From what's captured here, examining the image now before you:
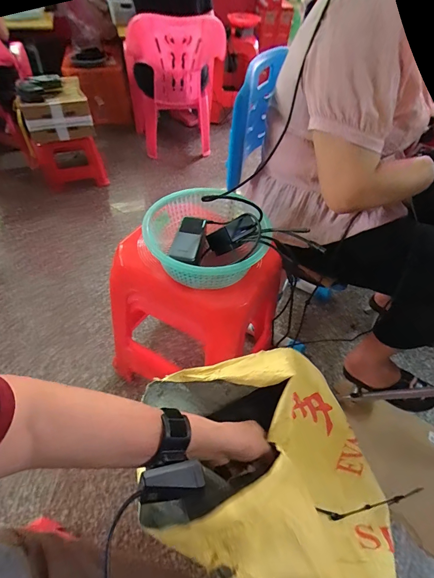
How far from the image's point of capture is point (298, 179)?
0.716 meters

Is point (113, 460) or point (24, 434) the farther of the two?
point (113, 460)

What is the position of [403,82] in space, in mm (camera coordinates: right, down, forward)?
(315, -350, 544)

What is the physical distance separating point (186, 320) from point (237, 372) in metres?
0.226

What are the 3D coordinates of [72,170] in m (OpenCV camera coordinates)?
(-0.733, -0.603, 1.638)

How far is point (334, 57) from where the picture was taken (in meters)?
0.510

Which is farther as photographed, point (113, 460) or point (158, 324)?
point (158, 324)

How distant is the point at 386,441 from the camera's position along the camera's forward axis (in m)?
0.993

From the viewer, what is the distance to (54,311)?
47.07 inches

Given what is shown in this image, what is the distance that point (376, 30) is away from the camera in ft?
1.552

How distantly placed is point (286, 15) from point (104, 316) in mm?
2377

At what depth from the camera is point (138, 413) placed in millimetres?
367

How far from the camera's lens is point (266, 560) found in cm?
37.2

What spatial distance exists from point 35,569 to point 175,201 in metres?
0.585

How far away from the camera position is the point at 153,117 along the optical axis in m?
1.700

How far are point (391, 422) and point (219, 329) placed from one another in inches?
29.01

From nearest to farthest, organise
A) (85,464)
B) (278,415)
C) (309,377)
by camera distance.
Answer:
1. (85,464)
2. (278,415)
3. (309,377)

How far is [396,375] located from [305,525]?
0.614 metres

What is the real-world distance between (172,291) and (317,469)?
43.8cm

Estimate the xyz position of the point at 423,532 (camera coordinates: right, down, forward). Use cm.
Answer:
(54.1, 63.9, 84.3)

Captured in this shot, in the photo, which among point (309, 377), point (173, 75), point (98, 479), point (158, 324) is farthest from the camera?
point (173, 75)

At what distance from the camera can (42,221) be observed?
57.36 inches

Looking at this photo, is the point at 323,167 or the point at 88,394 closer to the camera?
the point at 88,394
